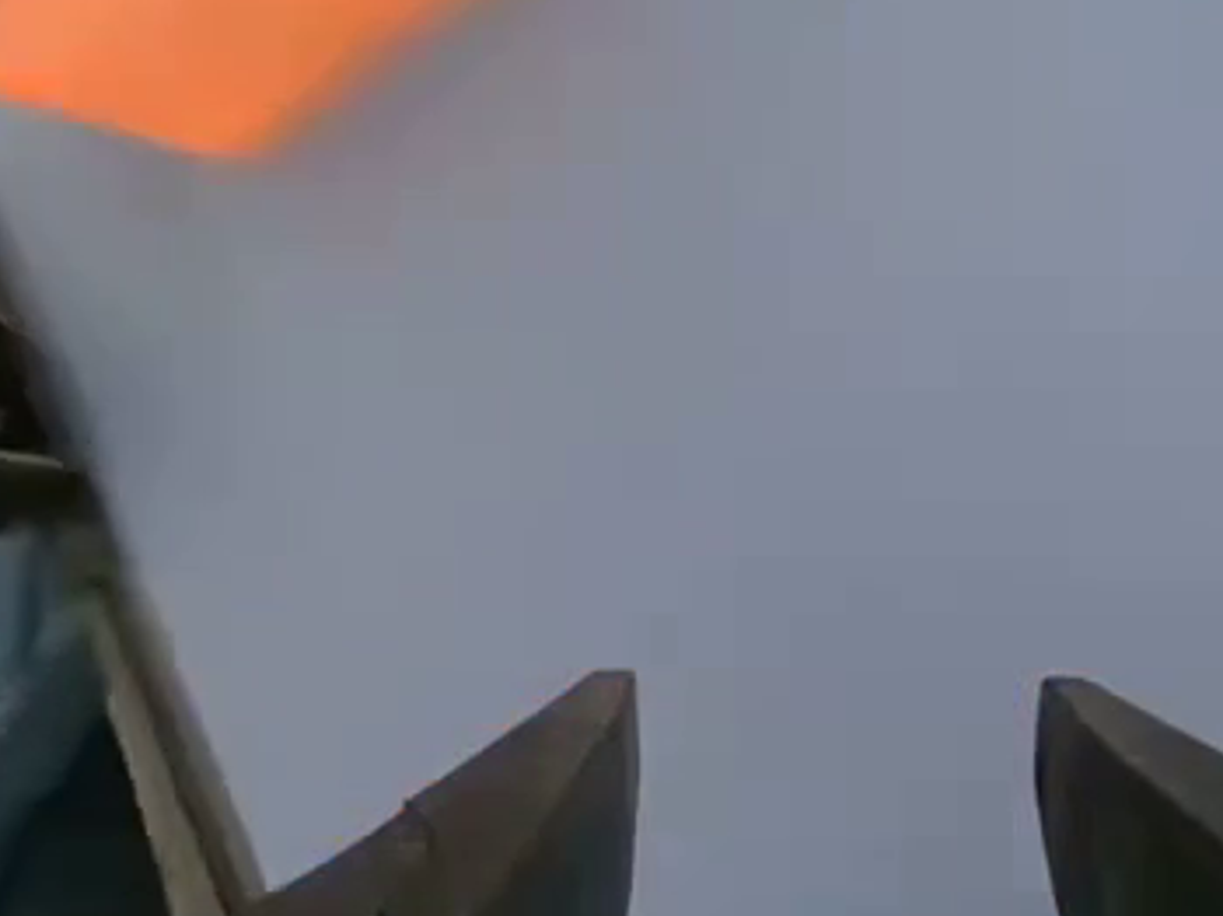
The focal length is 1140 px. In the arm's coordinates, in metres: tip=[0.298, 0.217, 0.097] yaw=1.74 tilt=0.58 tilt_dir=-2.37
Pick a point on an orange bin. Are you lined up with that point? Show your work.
Orange bin: pixel (162, 8)
Where the gripper would land: (995, 677)
Gap right in the picture ≈ -0.140 m
Gap up in the picture ≈ 0.123 m
Picture right, in the arm's axes = (cos(yaw), sin(yaw)) = (cos(1.74), sin(1.74)) = (-0.168, 0.986)
Picture up, in the arm's axes = (-sin(yaw), cos(yaw)) = (-0.986, -0.168)
Move = gap right · picture right + gap up · picture up = -0.140 · (-0.168, 0.986) + 0.123 · (-0.986, -0.168) = (-0.098, -0.159) m
New position = tip + move = (0.298, 0.217) + (-0.098, -0.159) = (0.200, 0.058) m
Distance to move = √((-0.098)² + (-0.159)²) = 0.187 m
Lined up (within 0.02 m)? 0.187 ≥ 0.02, so no
